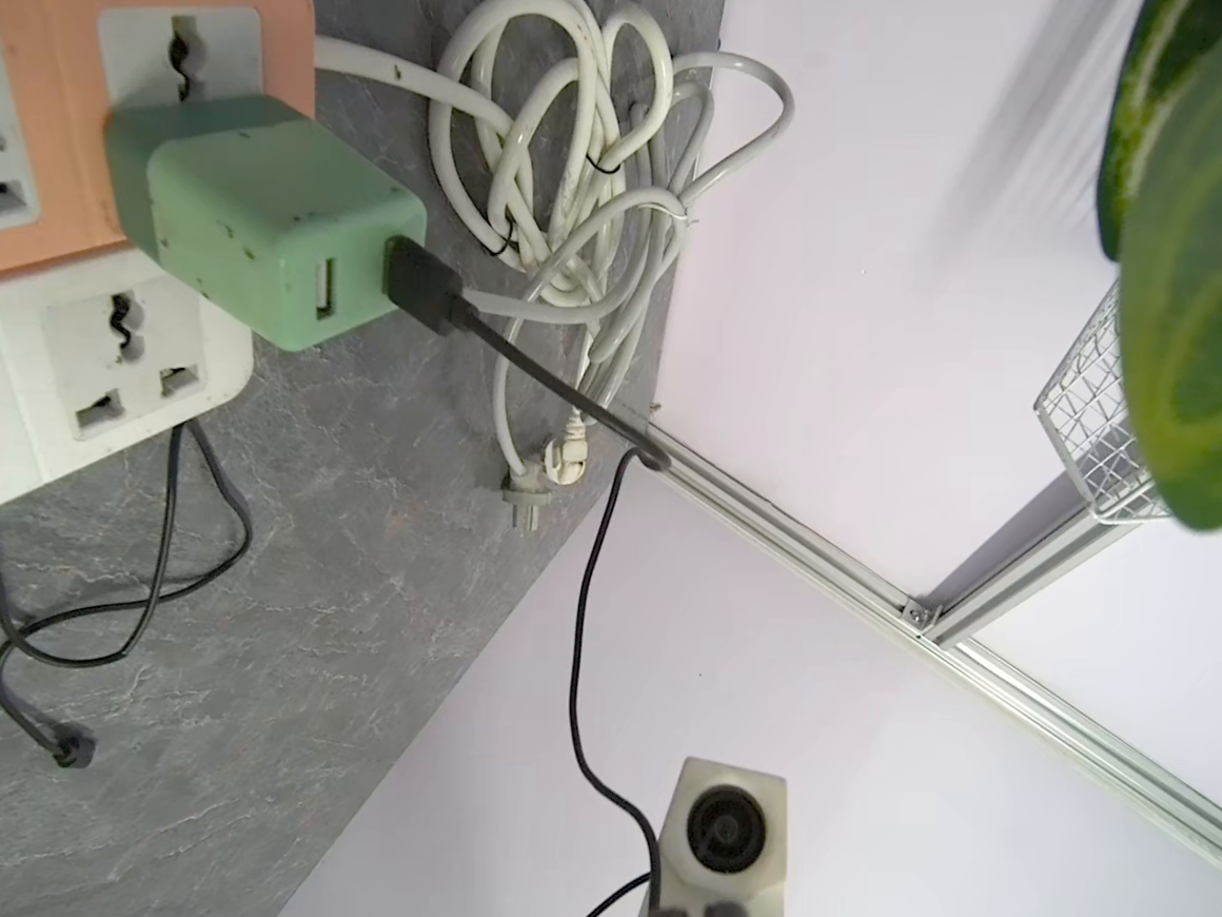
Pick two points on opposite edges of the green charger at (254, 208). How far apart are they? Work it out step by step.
Real size ≈ 4.3 cm
Edge pixels: (198, 290), (315, 122)
Size in the image = √((315 − 198)² + (290 − 122)²) = 205 px
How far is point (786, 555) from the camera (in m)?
0.826
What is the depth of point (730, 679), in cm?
77.3
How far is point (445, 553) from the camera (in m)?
0.464
